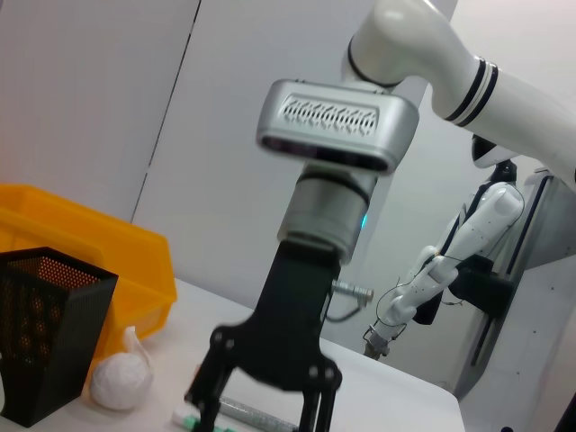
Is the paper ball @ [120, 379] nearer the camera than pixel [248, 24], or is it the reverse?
paper ball @ [120, 379]
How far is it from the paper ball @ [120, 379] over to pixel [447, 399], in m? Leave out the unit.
0.506
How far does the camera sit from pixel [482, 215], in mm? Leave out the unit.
1899
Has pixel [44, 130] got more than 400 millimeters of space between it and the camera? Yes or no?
yes
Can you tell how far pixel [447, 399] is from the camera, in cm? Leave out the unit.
78.6
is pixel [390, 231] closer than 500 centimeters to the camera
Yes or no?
yes
